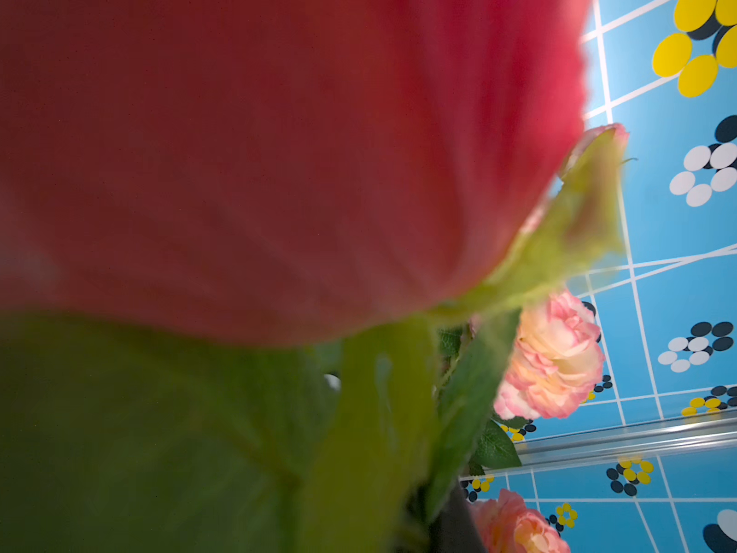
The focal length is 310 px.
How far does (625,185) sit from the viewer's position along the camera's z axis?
0.313 metres

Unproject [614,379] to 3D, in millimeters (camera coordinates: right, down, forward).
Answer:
(389, 153, 442)

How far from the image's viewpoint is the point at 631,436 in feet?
1.551

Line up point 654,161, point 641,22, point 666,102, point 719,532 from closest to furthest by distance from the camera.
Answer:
1. point 641,22
2. point 666,102
3. point 654,161
4. point 719,532

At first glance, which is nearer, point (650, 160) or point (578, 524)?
point (650, 160)

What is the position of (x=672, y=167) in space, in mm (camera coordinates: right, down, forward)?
(334, -111, 293)

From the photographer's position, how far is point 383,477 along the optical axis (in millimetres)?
65

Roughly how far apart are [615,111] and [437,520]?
15.25 inches

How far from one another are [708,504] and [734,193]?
411 mm

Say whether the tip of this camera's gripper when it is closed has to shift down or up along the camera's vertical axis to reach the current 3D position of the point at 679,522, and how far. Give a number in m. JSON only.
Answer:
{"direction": "down", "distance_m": 0.282}

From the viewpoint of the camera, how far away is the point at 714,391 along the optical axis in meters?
0.403

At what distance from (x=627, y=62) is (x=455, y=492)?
1.266 feet

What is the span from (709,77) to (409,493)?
1.412ft

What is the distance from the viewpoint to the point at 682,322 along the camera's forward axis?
36.9cm

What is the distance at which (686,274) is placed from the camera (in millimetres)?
341

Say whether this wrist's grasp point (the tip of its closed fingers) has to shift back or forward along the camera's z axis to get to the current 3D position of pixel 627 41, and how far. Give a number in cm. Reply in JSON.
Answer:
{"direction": "forward", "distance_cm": 16.1}

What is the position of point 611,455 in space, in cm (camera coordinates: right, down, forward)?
(42.1, 28.9, 48.4)

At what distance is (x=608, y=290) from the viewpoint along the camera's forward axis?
14.91 inches

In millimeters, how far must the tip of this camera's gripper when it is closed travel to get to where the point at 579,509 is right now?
586

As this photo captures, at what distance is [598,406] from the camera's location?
0.475m

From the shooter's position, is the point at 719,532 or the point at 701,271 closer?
the point at 701,271

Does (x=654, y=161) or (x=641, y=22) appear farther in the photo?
(x=654, y=161)

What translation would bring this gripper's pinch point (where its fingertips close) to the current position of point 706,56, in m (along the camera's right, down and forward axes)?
(0.303, -0.243, 0.149)

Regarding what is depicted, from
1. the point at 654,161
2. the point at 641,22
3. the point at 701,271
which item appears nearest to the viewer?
the point at 641,22

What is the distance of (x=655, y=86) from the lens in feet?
0.871

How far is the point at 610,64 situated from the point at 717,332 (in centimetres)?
37.3

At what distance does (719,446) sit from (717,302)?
0.246m
